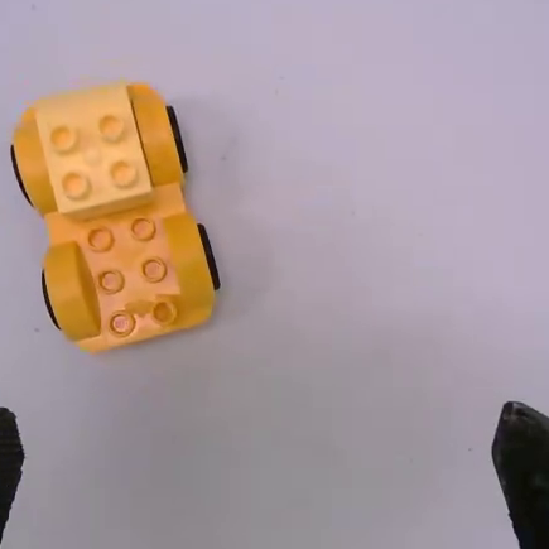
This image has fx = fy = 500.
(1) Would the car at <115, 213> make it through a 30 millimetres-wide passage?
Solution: nope
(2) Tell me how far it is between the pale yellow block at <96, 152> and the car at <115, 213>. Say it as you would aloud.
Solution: twenty-six millimetres
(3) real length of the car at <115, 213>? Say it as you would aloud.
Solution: ninety-one millimetres
